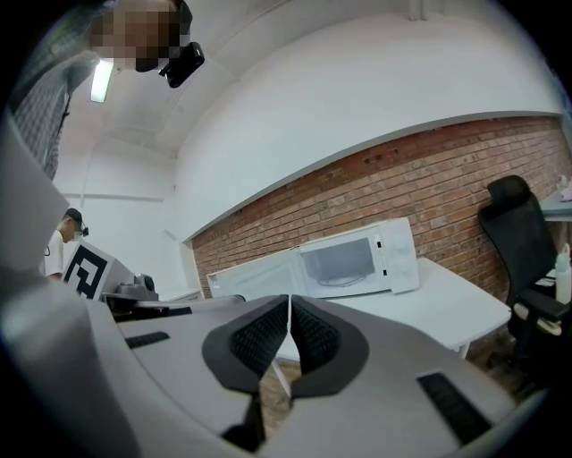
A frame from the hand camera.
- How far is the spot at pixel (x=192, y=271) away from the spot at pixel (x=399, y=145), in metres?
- 2.7 m
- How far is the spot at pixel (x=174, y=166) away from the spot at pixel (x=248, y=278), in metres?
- 2.8 m
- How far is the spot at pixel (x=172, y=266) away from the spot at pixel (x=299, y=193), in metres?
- 2.0 m
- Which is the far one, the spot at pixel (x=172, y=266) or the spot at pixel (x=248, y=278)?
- The spot at pixel (x=172, y=266)
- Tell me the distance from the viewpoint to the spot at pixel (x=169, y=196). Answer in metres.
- 1.8 m
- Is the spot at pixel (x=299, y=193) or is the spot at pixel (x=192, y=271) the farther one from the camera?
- The spot at pixel (x=192, y=271)
